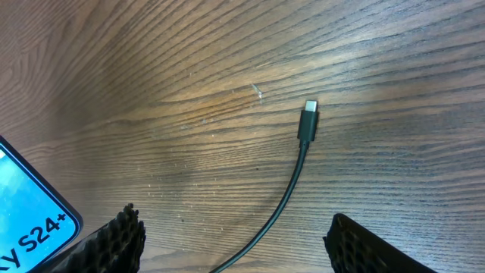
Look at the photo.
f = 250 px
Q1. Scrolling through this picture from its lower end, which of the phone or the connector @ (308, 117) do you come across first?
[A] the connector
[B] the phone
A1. B

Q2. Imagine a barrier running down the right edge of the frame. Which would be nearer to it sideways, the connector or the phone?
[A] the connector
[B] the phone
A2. A

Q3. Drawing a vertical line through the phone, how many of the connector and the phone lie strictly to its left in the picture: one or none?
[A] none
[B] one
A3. A

